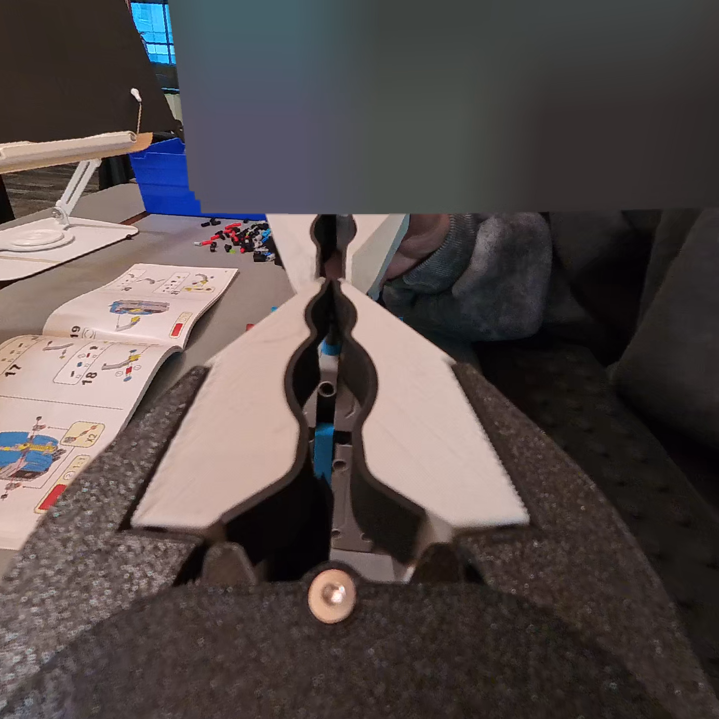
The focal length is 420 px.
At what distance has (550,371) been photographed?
0.343 metres

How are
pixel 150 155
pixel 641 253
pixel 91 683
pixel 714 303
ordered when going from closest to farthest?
pixel 91 683 < pixel 714 303 < pixel 641 253 < pixel 150 155

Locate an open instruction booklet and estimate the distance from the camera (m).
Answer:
(18, 409), 0.273 m

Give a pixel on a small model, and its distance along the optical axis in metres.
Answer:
(328, 436), 0.168 metres

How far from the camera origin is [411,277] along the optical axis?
30.2 cm

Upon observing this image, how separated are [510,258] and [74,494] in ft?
1.028

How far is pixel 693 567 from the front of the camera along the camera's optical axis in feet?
0.703

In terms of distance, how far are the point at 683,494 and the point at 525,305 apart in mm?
155

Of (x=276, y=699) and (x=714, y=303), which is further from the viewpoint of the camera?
(x=714, y=303)

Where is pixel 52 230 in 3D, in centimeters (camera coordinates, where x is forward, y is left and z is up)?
(55.3, 43.4, 18.4)

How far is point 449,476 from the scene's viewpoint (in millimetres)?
74

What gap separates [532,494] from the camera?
0.072 metres

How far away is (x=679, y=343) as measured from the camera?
258mm

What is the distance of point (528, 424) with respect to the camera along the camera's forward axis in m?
0.084

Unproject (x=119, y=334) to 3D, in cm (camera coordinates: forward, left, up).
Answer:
(35.7, 21.2, 2.4)

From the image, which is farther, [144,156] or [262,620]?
[144,156]

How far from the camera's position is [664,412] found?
28.6 centimetres

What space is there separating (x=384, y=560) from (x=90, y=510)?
0.184m

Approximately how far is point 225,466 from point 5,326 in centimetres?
42.5
